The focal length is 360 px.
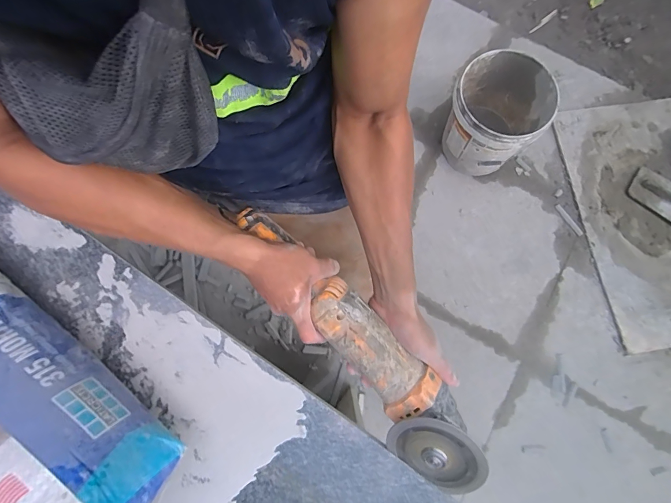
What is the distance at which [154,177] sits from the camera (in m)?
0.346

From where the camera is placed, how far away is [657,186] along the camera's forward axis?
117.1 cm

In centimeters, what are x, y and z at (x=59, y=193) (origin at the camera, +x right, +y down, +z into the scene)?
(-22.7, -5.0, 30.6)

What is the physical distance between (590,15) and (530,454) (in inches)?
67.36

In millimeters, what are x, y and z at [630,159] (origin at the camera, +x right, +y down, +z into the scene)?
(1064, -333, 1217)

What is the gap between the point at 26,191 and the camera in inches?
11.75

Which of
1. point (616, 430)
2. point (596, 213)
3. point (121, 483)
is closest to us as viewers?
point (121, 483)

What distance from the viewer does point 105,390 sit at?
14.44 inches

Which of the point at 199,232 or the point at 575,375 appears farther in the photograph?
the point at 575,375

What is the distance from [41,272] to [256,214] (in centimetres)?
27.8

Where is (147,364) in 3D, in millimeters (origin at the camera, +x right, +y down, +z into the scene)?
(-220, 132, 439)

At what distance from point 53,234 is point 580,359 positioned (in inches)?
53.55

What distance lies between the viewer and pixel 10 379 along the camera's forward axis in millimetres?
338

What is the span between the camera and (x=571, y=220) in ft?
3.952

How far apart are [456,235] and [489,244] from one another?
0.117 metres

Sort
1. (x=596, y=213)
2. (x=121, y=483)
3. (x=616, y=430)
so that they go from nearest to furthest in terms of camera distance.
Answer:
1. (x=121, y=483)
2. (x=616, y=430)
3. (x=596, y=213)

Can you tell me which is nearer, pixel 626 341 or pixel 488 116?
pixel 626 341

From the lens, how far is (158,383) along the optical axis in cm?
43.6

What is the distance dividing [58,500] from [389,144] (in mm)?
412

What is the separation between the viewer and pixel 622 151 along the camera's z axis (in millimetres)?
1244

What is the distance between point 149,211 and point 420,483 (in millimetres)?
407

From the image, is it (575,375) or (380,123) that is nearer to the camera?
(380,123)

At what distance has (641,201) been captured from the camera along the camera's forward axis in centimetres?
118.5
